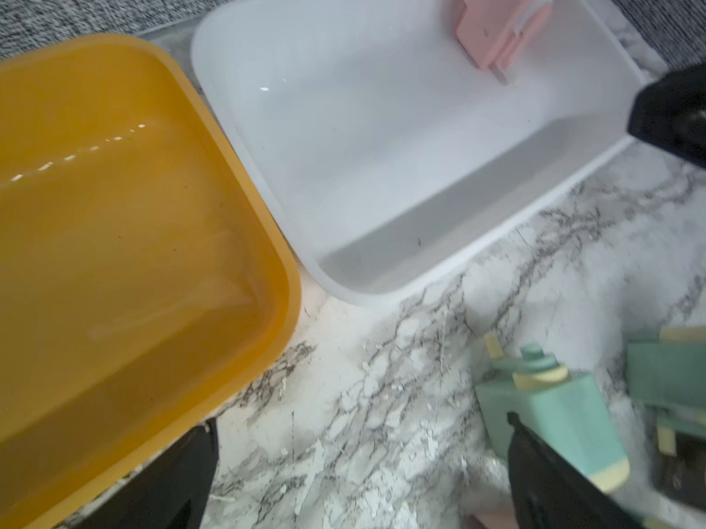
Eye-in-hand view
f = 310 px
Looking at this photo, would you say the spot at pixel (x=559, y=308) is nearer to the camera than the spot at pixel (x=159, y=350)? Yes or no? -> no
Is the spot at pixel (x=665, y=431) further away from the camera than the spot at pixel (x=701, y=313)? Yes or no? -> no
Kindly provide the distance between the spot at pixel (x=559, y=308) and the spot at pixel (x=168, y=247). Roughly is fine. -> 347 millimetres
Is the spot at pixel (x=146, y=101) or is the spot at pixel (x=349, y=35) the farther one from the camera? -> the spot at pixel (x=349, y=35)
How far does the camera sit from the spot at pixel (x=168, y=247)? Roughly is fine. -> 244 millimetres
